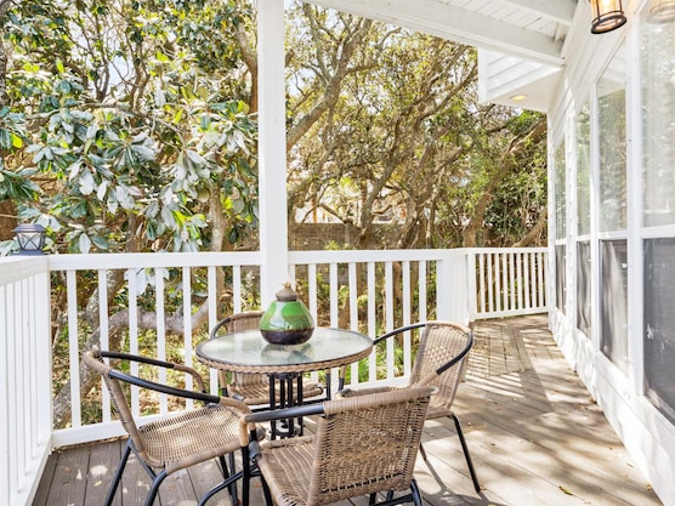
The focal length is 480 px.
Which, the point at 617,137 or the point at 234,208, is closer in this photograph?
the point at 617,137

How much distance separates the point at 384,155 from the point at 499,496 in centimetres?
635

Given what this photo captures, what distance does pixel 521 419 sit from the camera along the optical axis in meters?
3.08

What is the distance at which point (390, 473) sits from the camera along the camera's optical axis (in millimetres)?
1429

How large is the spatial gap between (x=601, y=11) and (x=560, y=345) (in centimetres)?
362

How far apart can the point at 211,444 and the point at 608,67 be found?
10.4ft

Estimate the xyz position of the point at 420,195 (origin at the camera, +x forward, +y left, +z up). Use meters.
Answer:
(8.78, -1.54, 1.05)

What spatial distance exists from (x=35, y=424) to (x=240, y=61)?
4.73 meters

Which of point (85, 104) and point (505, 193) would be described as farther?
point (505, 193)

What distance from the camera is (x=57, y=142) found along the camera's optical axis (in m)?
3.39

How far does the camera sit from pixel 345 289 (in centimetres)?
911

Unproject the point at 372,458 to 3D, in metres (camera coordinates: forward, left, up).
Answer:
(1.38, -0.10, -0.60)

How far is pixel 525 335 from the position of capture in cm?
574

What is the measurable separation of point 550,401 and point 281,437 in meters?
2.05

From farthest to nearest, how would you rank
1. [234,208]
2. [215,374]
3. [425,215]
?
[425,215]
[234,208]
[215,374]

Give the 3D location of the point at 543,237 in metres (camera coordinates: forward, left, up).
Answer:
(9.38, -4.07, 0.31)

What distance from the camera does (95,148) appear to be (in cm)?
372

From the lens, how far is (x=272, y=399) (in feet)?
7.04

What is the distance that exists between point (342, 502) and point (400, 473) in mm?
805

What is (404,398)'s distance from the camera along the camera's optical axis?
4.38 feet

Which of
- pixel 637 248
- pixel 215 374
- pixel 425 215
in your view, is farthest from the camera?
pixel 425 215

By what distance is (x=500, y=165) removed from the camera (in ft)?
25.8
